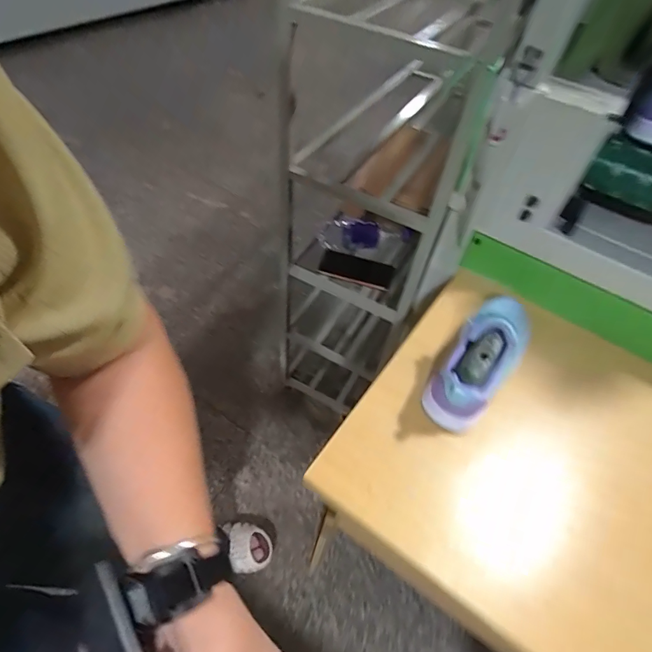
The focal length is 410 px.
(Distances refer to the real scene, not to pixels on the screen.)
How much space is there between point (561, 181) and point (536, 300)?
209 millimetres

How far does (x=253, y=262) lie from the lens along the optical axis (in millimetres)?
1765

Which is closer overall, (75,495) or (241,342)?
(75,495)

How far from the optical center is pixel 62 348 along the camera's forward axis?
24.7cm

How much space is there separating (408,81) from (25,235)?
1204 millimetres

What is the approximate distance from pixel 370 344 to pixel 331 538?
555 mm

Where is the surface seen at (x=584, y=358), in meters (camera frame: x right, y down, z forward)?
(0.429, 0.053, 0.684)

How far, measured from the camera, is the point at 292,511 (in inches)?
46.38

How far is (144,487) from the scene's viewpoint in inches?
12.42

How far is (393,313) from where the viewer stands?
866 millimetres

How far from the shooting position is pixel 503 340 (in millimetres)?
519

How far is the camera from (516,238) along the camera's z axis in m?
0.650

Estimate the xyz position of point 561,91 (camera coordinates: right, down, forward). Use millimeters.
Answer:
(302, -300, 528)

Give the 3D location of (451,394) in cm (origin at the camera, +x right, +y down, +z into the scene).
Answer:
(14.8, 8.0, 48.4)

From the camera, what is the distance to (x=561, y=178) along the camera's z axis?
564mm

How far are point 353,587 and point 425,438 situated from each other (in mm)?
762

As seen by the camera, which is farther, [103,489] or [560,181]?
[560,181]

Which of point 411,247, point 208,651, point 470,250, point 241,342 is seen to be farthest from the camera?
point 241,342

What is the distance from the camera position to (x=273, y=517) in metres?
1.166

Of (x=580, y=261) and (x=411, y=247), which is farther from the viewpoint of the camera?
(x=411, y=247)

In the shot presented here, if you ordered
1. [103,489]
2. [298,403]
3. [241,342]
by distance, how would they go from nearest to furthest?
[103,489], [298,403], [241,342]

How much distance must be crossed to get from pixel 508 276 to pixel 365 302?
0.293 meters

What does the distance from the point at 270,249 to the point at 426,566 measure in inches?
57.83
